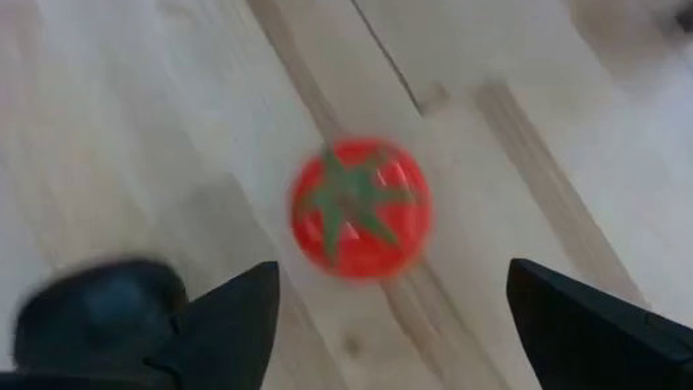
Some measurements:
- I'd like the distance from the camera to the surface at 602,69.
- Approx. 8 in
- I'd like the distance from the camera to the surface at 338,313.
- Approx. 7 in
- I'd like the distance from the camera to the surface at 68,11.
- Approx. 8 in
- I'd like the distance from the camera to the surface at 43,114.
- Approx. 8 in
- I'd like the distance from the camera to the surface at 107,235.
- Approx. 8 in
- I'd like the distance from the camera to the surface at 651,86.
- Approx. 8 in
